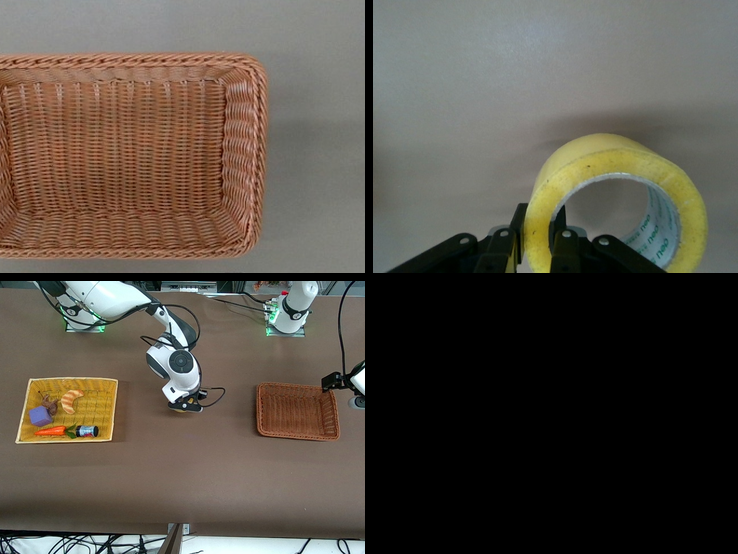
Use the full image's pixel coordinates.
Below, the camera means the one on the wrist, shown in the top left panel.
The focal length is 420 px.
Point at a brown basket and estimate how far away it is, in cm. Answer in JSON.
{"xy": [108, 62], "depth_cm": 44.8}
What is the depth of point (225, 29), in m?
0.49
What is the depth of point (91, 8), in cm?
48.9
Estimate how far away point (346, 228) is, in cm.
54.3
